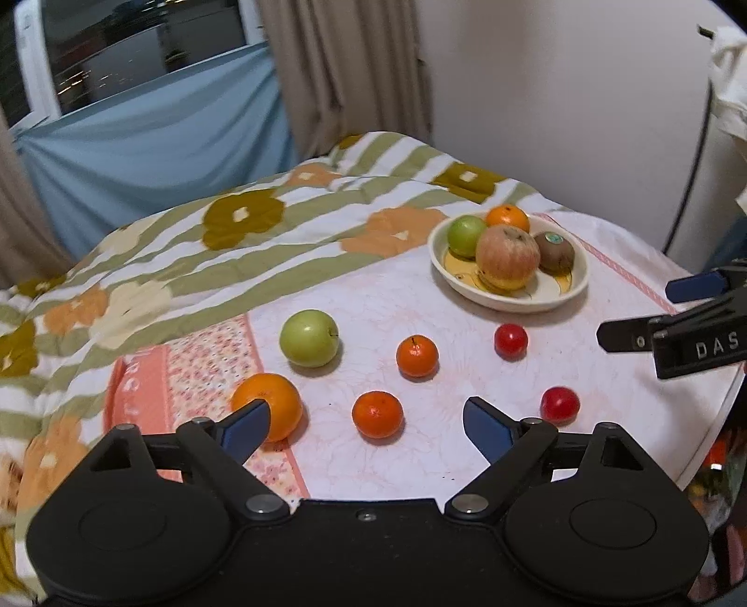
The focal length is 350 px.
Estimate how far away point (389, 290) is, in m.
0.403
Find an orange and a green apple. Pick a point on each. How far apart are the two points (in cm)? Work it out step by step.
Orange: at (271, 386), depth ≈ 27.3 cm
Green apple: at (309, 335), depth ≈ 30.9 cm
Gap in the image plane ≈ 4.8 cm
Depth gap = 30.9 − 27.3 = 3.6 cm
Total distance = √(gap in the image plane² + depth gap²) = √(4.8² + 3.6²) = 6.0 cm
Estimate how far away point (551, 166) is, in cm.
99.3
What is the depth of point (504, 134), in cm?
110.2
